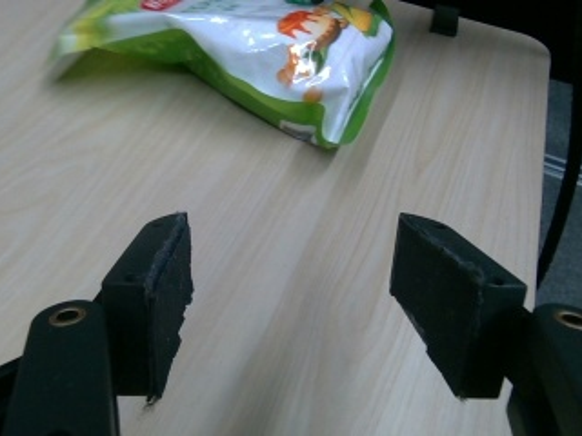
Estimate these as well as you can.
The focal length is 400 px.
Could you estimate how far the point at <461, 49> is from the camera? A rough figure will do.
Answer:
Roughly 31 centimeters
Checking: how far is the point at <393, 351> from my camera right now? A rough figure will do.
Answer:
Roughly 17 centimeters
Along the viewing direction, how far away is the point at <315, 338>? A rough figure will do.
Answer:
Roughly 17 centimeters
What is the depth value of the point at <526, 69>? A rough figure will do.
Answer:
Roughly 30 centimeters
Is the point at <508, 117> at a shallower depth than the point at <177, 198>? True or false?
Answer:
False
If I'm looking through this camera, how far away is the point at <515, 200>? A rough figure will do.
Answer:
Roughly 23 centimeters
